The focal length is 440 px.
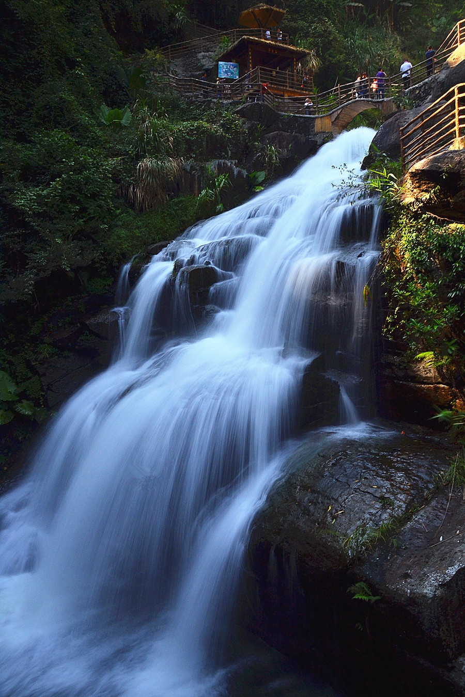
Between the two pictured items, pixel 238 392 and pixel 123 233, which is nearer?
pixel 238 392

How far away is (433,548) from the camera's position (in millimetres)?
3391

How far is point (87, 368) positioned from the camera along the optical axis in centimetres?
945

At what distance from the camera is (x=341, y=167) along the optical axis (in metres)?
14.2

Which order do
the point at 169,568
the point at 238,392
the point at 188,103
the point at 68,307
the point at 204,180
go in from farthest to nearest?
the point at 188,103
the point at 204,180
the point at 68,307
the point at 238,392
the point at 169,568

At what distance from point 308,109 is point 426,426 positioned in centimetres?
1851

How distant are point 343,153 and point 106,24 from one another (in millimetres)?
13672

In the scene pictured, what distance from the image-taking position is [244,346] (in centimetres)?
788

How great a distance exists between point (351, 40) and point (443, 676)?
30.4 meters

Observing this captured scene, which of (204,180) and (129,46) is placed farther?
(129,46)

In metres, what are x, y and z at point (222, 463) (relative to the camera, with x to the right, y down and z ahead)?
(-0.13, 1.47, 5.55)

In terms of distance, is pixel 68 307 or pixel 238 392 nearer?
pixel 238 392

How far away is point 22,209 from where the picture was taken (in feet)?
33.7

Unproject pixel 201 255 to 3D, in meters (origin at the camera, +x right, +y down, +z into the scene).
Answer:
(-0.69, -2.08, 9.78)

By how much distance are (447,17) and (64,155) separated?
28.1 meters

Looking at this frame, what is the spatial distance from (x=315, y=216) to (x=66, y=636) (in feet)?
26.9

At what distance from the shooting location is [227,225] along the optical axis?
1117 centimetres

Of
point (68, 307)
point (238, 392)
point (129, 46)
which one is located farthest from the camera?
point (129, 46)

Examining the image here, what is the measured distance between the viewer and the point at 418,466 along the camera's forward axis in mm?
4270

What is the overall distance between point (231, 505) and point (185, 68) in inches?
987

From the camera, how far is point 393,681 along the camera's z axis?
126 inches

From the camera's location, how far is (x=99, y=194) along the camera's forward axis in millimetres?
11891

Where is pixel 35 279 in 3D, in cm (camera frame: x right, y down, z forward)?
(-446, -157, 988)
